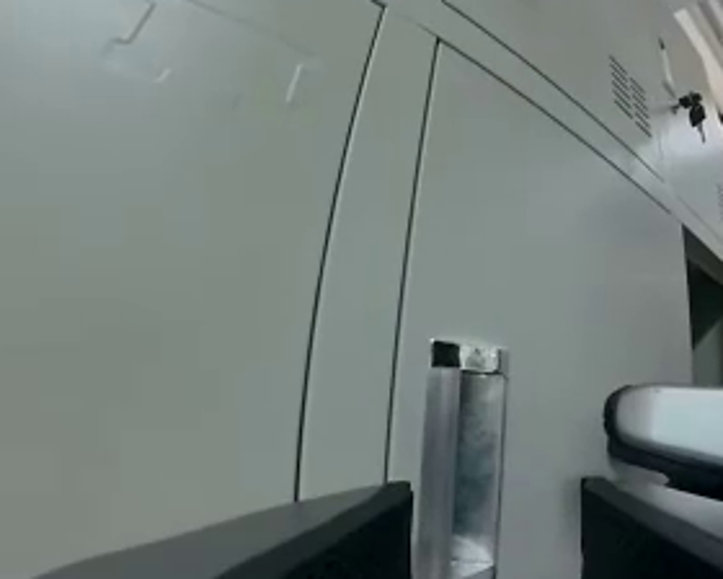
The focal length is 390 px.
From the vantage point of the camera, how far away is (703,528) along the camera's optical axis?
45 millimetres

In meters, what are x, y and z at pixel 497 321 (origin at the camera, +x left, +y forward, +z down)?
(-0.057, 0.160, 0.014)

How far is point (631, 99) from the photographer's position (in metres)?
0.27

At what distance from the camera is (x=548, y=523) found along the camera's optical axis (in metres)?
0.15

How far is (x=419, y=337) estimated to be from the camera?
143 mm

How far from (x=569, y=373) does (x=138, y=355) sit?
180 millimetres

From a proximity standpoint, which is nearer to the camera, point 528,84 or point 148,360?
point 148,360

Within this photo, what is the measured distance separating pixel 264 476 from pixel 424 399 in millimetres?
60

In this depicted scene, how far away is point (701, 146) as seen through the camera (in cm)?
36.7

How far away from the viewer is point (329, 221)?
13.6 cm

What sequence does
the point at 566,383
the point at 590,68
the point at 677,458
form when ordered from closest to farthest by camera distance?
the point at 677,458 → the point at 566,383 → the point at 590,68

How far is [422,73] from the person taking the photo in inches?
6.49

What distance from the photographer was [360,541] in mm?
74

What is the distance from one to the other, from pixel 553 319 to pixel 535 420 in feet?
0.17

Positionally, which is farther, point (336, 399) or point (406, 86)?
point (406, 86)

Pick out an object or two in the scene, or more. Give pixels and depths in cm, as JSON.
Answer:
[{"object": "handle", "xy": [463, 469], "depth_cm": 14.0}]

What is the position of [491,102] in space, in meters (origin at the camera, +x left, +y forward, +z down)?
(-0.063, 0.183, -0.099)

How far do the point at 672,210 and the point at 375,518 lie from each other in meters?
0.36
